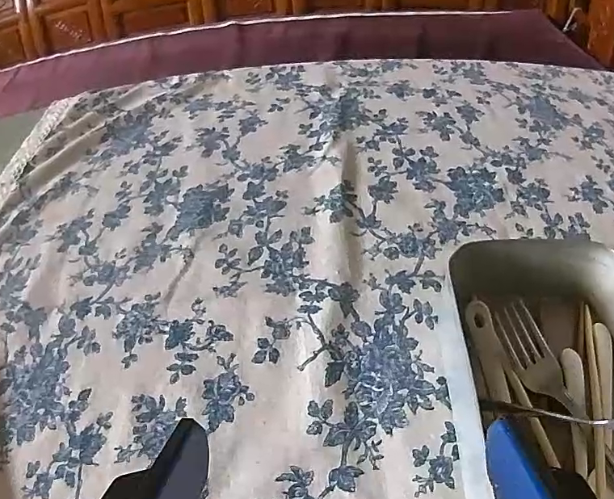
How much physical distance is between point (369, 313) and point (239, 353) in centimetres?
8.8

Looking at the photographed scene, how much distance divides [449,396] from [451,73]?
0.451 metres

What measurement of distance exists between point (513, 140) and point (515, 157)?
0.106 feet

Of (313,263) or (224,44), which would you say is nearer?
(313,263)

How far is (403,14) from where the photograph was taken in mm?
1082

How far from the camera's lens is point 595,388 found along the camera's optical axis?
0.816ft

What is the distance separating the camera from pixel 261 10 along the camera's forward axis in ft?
3.768

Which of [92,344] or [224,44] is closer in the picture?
[92,344]

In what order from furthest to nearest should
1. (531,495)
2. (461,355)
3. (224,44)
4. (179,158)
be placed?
(224,44), (179,158), (461,355), (531,495)

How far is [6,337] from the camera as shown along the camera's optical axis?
32.4 cm

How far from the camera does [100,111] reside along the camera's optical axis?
22.25 inches

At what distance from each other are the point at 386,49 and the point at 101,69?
0.615 m

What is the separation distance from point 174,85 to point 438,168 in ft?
1.165

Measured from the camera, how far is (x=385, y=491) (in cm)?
23.3

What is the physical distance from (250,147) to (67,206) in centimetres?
18.5

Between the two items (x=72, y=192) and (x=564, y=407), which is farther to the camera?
(x=72, y=192)

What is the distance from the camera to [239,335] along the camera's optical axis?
0.314m

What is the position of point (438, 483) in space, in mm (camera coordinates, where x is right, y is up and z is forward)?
(68, -122, 233)

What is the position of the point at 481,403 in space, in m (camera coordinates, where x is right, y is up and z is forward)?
(0.099, -0.087, 0.260)

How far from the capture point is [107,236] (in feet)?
1.301

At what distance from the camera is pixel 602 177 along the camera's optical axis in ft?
1.372

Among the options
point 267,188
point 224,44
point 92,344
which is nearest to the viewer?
point 92,344

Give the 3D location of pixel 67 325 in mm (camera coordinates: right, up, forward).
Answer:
(-175, -51, 329)
